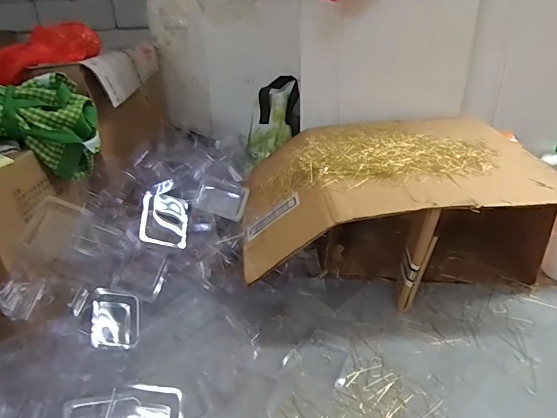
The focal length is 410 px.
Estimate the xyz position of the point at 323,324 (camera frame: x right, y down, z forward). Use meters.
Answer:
(0.074, 0.189, 0.680)

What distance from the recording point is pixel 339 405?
532mm

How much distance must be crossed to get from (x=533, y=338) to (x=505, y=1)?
70.7cm

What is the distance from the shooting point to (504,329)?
64.8cm

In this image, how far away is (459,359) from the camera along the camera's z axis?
59.9 cm

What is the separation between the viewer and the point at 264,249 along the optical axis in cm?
65.9

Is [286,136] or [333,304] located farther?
[286,136]

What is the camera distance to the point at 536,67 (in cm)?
97.7

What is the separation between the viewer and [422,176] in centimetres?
66.4

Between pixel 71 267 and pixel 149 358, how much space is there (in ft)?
0.639

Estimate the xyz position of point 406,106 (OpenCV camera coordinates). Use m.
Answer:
(0.279, -0.223, 0.908)

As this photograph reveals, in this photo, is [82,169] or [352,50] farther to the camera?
[352,50]

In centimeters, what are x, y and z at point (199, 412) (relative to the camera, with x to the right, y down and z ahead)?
(-10.1, 26.0, 52.3)

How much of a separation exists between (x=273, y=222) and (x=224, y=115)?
457mm

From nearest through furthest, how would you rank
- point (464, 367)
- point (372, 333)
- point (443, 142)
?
point (464, 367), point (372, 333), point (443, 142)

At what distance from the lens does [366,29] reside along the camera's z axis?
33.47 inches

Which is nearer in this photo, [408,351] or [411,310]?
[408,351]

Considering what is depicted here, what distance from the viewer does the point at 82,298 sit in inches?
23.52

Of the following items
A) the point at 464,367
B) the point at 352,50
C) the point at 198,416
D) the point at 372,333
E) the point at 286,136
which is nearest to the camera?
the point at 198,416

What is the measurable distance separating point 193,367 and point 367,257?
1.426ft

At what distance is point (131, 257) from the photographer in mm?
701

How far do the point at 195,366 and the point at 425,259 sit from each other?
0.375 metres

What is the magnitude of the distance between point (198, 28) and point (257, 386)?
82.5cm
